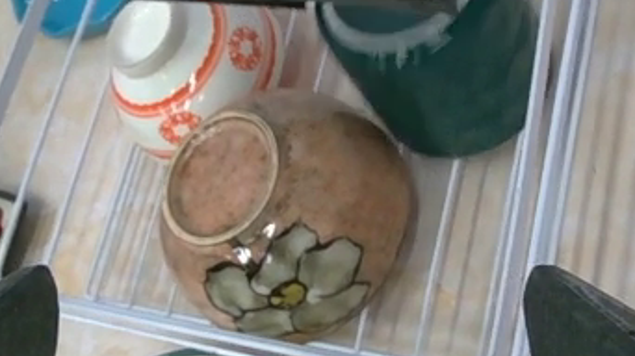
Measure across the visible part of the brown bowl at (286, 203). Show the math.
Physical size: about 11.4 cm
Opposite edges: (163, 191), (402, 235)
Apparent size = sqrt((402 - 163)^2 + (235 - 191)^2) = 243 px
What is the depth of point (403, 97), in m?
0.350
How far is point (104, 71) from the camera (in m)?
0.589
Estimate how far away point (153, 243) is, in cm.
49.8
